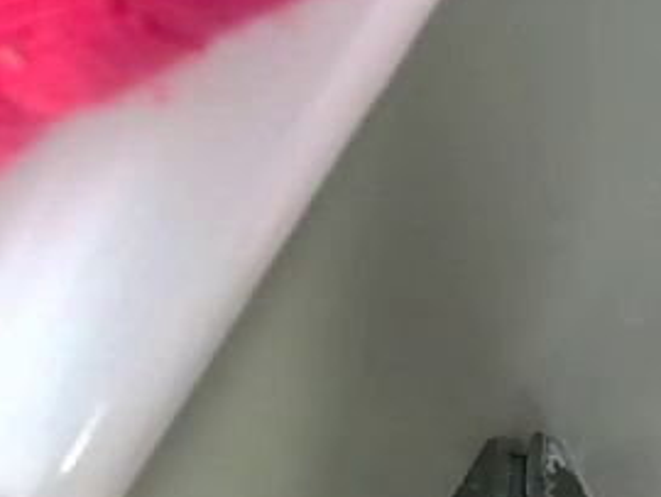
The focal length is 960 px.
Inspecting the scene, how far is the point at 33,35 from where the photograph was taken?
0.120 metres

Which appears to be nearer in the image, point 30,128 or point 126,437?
point 30,128

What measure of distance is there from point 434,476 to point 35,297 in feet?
0.206

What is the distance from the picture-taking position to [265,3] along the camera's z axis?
5.11 inches

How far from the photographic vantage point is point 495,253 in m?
0.144

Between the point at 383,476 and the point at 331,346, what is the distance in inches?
0.86

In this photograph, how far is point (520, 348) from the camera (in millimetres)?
144

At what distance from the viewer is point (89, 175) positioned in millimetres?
136

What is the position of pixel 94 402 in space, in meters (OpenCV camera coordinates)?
(-0.035, 0.024, 0.152)

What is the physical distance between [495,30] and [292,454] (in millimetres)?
72

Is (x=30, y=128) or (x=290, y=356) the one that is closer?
(x=30, y=128)

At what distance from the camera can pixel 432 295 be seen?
0.480ft

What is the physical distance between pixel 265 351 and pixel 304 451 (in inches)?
0.66

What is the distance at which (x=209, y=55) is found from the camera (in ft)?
0.443

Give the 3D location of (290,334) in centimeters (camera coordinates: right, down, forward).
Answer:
(-0.6, 1.3, 15.1)

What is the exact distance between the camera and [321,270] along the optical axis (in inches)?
5.89

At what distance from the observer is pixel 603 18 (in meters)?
0.139

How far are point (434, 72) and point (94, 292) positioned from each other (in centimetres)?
5.8

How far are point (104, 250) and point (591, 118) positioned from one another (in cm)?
7.2

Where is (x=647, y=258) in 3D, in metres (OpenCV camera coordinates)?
(0.048, 0.001, 0.140)
